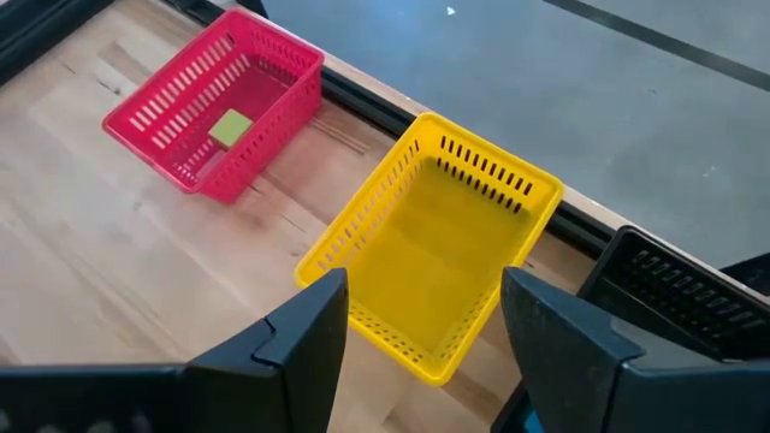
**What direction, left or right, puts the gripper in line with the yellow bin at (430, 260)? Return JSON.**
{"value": "right"}

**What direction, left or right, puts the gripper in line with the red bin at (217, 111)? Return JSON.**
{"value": "left"}

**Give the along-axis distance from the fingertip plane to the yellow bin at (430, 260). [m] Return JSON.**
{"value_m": 0.175}

